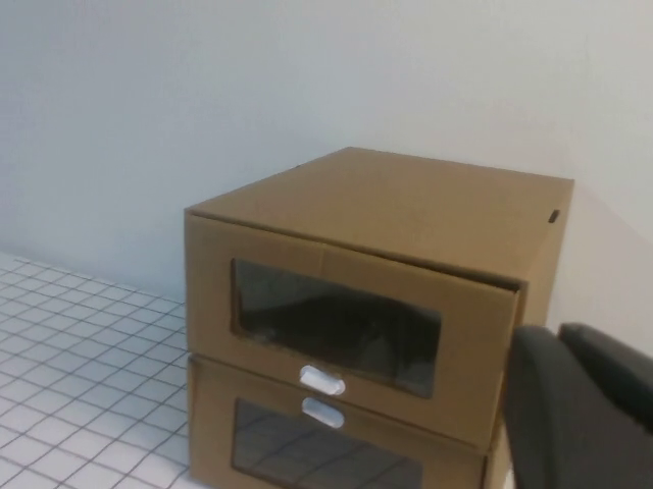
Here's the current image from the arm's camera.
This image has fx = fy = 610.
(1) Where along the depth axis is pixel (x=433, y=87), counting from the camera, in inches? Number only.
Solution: 29.6
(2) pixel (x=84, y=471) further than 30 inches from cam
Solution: no
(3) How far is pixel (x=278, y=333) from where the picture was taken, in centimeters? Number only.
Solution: 50.7
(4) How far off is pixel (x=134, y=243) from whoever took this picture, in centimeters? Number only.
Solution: 103.1
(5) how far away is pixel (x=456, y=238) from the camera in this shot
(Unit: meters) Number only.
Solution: 0.477
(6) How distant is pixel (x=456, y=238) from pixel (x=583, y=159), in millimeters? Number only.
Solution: 315
